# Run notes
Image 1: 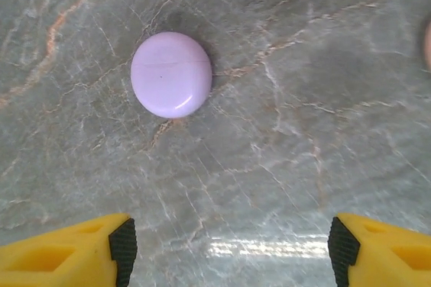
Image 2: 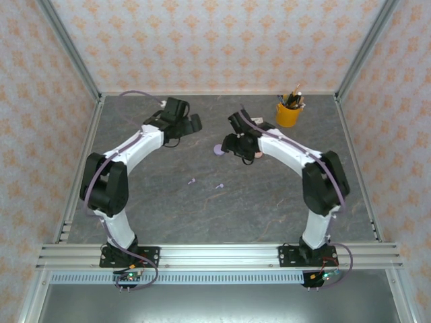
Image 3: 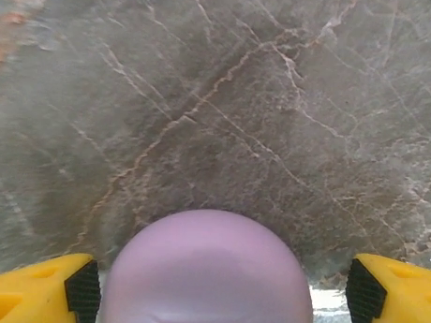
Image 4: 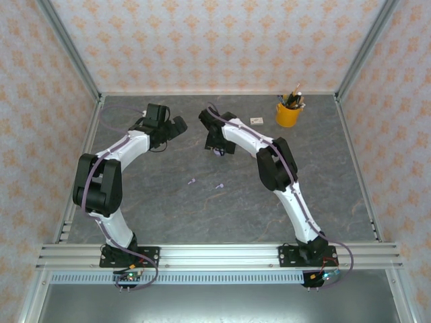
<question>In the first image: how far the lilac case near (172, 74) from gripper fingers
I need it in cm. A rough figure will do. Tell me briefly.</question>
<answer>The distance from the fingertips to the lilac case near (172, 74) is 10 cm.</answer>
